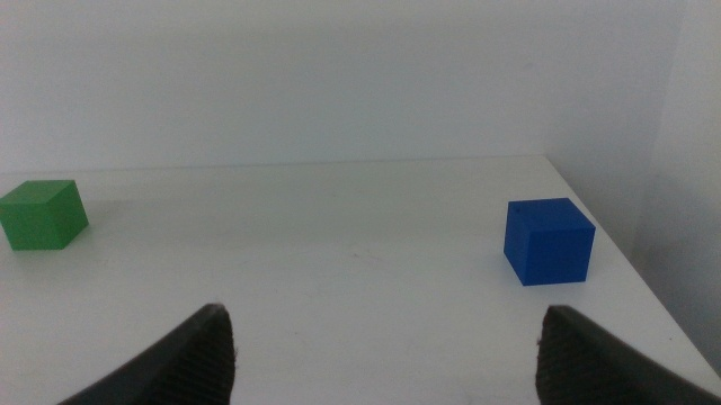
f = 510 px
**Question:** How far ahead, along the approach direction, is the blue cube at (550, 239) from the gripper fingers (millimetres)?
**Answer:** 249

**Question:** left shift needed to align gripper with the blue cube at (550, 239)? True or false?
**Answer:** False.

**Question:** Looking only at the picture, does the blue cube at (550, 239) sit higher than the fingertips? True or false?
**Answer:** True.

